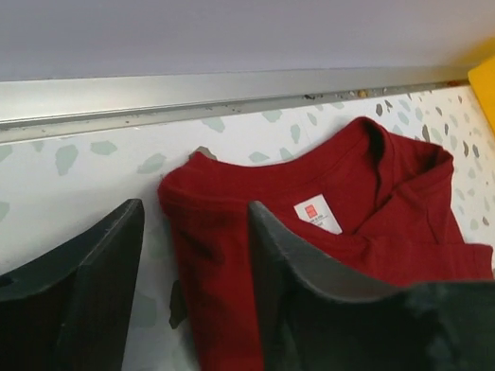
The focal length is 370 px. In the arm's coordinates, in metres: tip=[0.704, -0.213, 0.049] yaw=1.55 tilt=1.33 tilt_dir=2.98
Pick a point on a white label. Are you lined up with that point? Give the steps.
White label: pixel (314, 210)
Spot straight below the gripper: (172, 218)
Error right in the picture ≈ 0.093 m
Error up in the picture ≈ 0.018 m
Picture right, in the arm's axes = (cos(yaw), sin(yaw)) = (cos(1.55), sin(1.55)) = (0.021, 1.000)
Picture up, in the arm's axes = (-sin(yaw), cos(yaw)) = (-1.000, 0.021)
Move = error right × picture right + error up × picture up = 0.093 × (0.021, 1.000) + 0.018 × (-1.000, 0.021) = (-0.016, 0.093) m
New position = tip + move = (0.704, -0.213) + (-0.016, 0.093) = (0.688, -0.120) m
Length of the move = √((-0.016)² + 0.093²) = 0.094 m
Lined up (within 0.02 m)? 0.094 ≥ 0.02, so no
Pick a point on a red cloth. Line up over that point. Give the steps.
Red cloth: pixel (383, 182)
Spot straight below the gripper: (172, 218)
Error right in the picture ≈ 0.156 m
Error up in the picture ≈ 0.045 m
Picture right, in the arm's axes = (cos(yaw), sin(yaw)) = (cos(1.55), sin(1.55)) = (0.021, 1.000)
Picture up, in the arm's axes = (-sin(yaw), cos(yaw)) = (-1.000, 0.021)
Move = error right × picture right + error up × picture up = 0.156 × (0.021, 1.000) + 0.045 × (-1.000, 0.021) = (-0.042, 0.157) m
New position = tip + move = (0.704, -0.213) + (-0.042, 0.157) = (0.662, -0.056) m
Length of the move = √((-0.042)² + 0.157²) = 0.163 m
Lined up already (within 0.02 m)? 0.163 ≥ 0.02, so no
